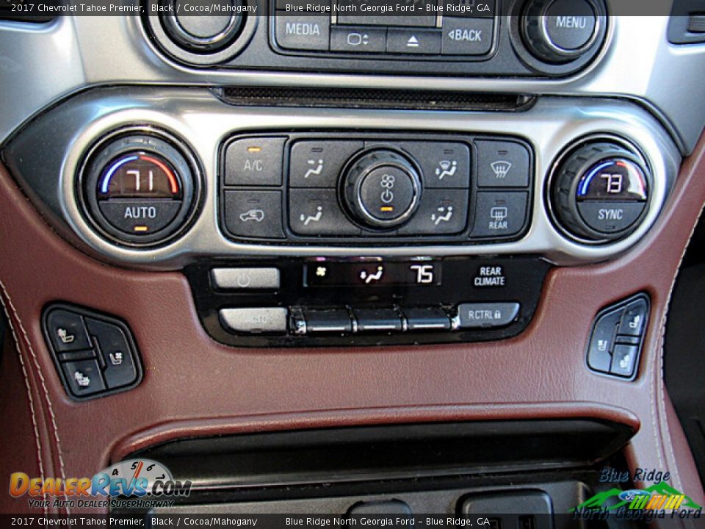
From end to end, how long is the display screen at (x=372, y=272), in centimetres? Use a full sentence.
The estimated length of the display screen at (x=372, y=272) is 6.0 cm.
